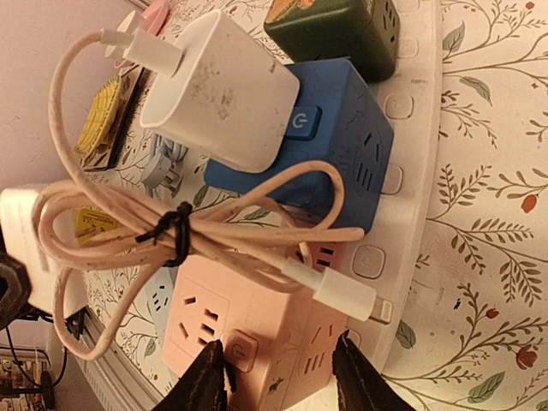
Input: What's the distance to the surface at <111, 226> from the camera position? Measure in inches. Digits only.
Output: 14.5
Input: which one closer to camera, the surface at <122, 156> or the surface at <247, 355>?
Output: surface at <247, 355>
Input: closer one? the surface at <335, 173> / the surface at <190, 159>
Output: surface at <335, 173>
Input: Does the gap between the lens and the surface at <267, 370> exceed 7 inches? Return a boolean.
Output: False
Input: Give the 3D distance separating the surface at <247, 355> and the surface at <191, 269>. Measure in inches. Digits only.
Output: 1.8
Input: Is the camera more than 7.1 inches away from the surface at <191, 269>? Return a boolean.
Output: False
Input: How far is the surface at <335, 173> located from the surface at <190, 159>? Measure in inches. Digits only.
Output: 9.3
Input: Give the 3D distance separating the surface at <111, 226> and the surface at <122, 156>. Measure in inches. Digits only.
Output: 5.0
